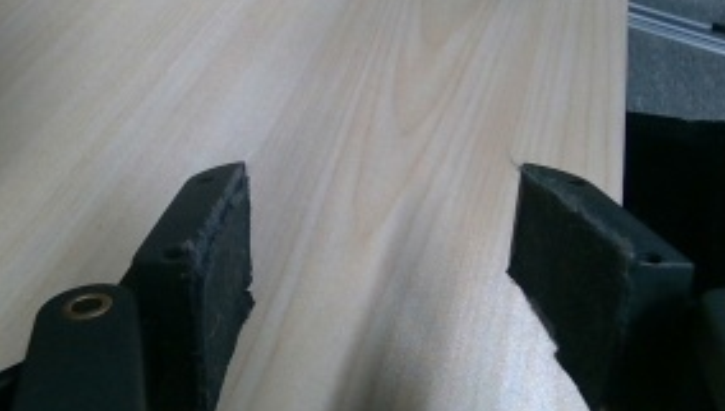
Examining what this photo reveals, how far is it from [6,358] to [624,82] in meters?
0.21

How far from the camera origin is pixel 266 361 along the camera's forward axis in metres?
0.13

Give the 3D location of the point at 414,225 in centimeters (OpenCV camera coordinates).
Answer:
(1.5, 0.6, 15.8)

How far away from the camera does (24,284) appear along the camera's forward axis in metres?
0.13

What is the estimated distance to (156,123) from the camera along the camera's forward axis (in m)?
0.17

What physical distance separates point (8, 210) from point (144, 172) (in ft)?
0.12

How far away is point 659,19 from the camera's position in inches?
50.11

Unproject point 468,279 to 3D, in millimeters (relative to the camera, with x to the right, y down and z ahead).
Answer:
(28, 20, 151)

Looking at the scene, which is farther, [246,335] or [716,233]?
[716,233]

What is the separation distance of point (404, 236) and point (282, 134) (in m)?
0.05

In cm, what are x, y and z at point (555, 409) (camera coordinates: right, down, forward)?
(4.5, 4.8, 13.6)

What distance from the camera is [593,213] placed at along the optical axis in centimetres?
8.4

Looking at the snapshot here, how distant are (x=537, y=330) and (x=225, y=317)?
0.09 meters

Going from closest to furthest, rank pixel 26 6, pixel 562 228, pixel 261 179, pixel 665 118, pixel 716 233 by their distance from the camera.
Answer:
pixel 562 228 → pixel 261 179 → pixel 26 6 → pixel 716 233 → pixel 665 118

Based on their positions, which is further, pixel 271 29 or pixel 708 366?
pixel 271 29

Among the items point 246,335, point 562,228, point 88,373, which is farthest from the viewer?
point 246,335

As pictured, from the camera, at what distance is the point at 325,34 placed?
195 mm

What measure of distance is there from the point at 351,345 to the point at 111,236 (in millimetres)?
69

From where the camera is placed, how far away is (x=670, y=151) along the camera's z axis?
306 millimetres

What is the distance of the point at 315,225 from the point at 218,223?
7.1 cm

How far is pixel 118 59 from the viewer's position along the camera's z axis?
177mm

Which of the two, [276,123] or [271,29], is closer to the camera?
[276,123]

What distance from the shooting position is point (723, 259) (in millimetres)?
280
